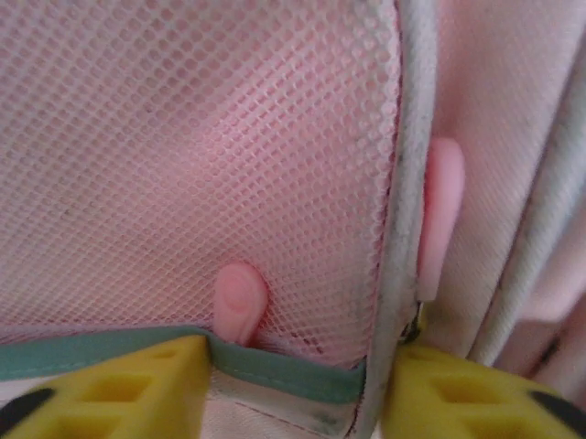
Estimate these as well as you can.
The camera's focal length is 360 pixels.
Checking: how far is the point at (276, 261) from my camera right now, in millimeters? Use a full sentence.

Relative to the camera, the point at (276, 261) sits at a depth of 83 mm.

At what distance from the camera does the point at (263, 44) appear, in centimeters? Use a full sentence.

The point at (263, 44) lies at roughly 6.4 cm from the camera.

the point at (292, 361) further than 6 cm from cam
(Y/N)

Y.

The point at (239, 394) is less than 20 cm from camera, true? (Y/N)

Y.

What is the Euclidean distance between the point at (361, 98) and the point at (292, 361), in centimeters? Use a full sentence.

Going straight from the point at (361, 98) to the point at (292, 361) covers 6.1 cm.

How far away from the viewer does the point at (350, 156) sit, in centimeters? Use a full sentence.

The point at (350, 156) has a depth from the camera of 6.7 cm.

